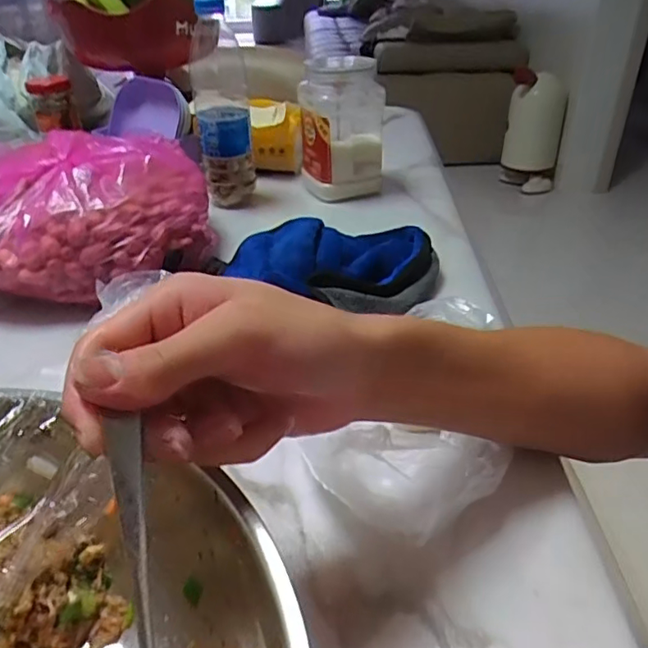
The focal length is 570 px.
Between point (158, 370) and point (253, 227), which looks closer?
point (158, 370)

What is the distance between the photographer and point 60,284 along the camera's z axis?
48.6cm

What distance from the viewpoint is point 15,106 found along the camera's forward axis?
874mm

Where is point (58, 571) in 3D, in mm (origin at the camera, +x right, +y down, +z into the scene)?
(-129, 120, 274)

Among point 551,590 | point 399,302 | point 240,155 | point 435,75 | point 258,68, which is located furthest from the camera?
point 435,75

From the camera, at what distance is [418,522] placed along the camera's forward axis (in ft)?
0.980

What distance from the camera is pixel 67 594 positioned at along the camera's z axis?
27.1cm

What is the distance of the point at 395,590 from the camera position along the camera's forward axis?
0.286 metres

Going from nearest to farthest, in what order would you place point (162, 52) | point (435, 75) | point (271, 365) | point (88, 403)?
point (88, 403) < point (271, 365) < point (162, 52) < point (435, 75)

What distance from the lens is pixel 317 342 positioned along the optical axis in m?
0.227

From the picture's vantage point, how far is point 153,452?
20.8 cm

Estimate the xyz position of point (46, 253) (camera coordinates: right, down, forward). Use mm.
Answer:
(-233, -60, 475)

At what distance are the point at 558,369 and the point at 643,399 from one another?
0.059m

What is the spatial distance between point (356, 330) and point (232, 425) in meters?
0.066

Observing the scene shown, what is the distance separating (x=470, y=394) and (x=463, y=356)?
2.1 centimetres

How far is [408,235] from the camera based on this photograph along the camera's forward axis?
1.893 ft

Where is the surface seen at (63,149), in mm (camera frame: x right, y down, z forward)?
(-248, -166, 537)

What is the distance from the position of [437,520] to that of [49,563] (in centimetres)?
19.5

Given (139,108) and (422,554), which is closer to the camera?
(422,554)

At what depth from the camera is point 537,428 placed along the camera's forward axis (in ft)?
1.061

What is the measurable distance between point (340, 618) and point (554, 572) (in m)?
0.113

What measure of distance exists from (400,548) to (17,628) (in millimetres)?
184

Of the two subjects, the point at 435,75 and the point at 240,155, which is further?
the point at 435,75
